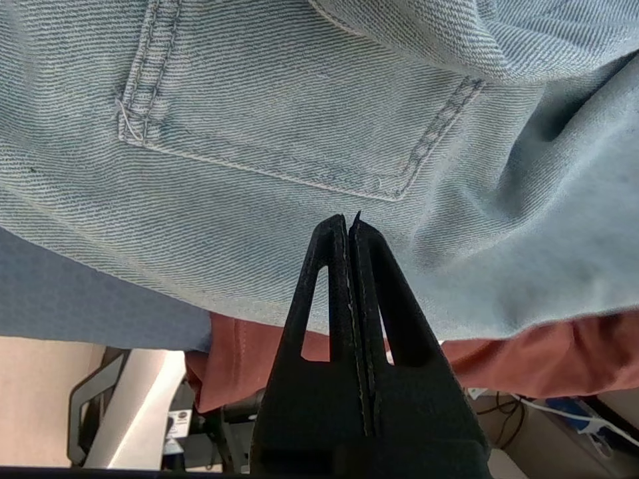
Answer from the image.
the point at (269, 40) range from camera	133 millimetres.
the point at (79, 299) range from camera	222 millimetres.
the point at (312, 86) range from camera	146 millimetres.
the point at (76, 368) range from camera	886 millimetres.
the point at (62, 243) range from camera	148 millimetres.
